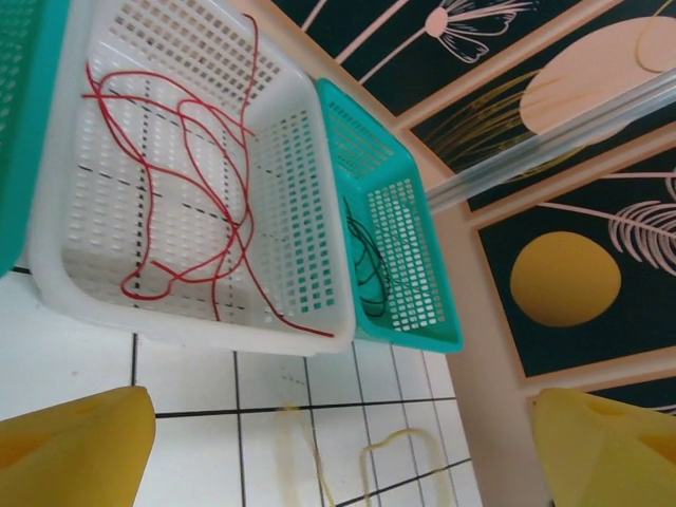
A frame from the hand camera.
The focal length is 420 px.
Input: Where along the depth axis is the point at <299, 450>, counting from the camera (m)? Round it.
Output: Around 0.42 meters.
Input: Where along the depth axis is the point at <461, 378>, counting from the camera (m)? Round it.
Output: Around 0.83 meters.
Input: Where along the depth axis is the point at <619, 121>, counting from the camera (m)? Round it.
Output: Around 0.75 meters.
Input: Where along the depth axis is the point at <127, 271>, counting from the camera (m)? Round it.
Output: Around 0.34 meters.
Input: Where along the depth axis is the point at <269, 209>, counting from the camera (m)? Round it.
Output: Around 0.48 meters.
Input: Where along the depth axis is the point at <305, 89>, counting from the camera (m)? Round it.
Output: Around 0.51 meters.
